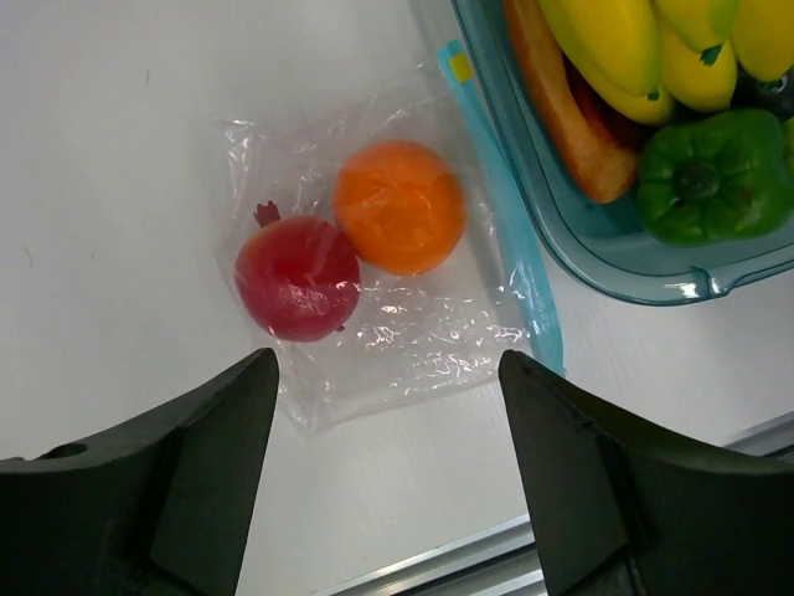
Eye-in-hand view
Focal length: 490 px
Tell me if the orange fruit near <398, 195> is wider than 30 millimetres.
Yes
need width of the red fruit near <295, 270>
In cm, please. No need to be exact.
7 centimetres
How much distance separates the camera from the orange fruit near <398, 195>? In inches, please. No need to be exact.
11 inches
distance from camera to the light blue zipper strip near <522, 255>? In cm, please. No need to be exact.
25 centimetres
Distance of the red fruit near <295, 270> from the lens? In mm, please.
266 millimetres
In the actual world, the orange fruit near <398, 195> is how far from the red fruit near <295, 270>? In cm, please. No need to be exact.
7 centimetres
